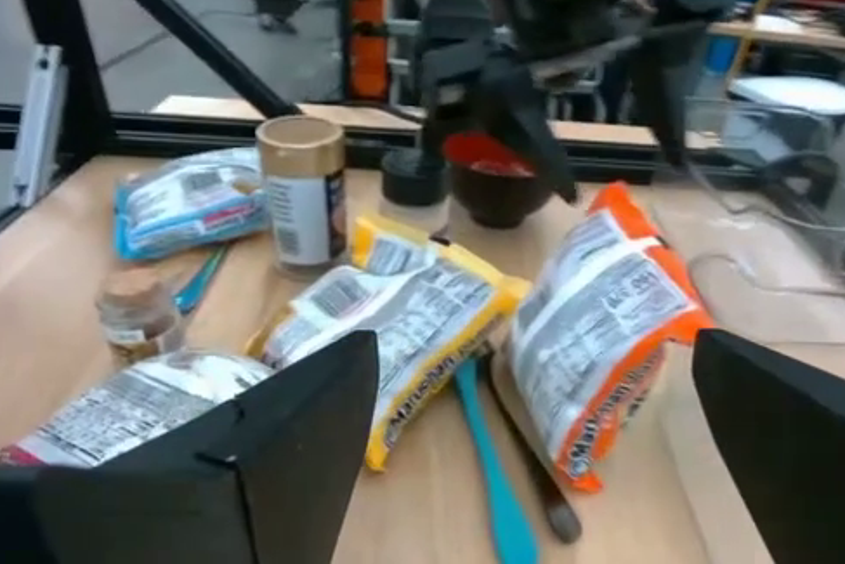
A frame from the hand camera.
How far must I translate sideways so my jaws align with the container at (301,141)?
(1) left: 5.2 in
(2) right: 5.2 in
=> (1)
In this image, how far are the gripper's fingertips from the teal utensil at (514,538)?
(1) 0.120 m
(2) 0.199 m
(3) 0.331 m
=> (2)
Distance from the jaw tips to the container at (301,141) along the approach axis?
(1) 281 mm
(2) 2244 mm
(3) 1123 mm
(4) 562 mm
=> (1)
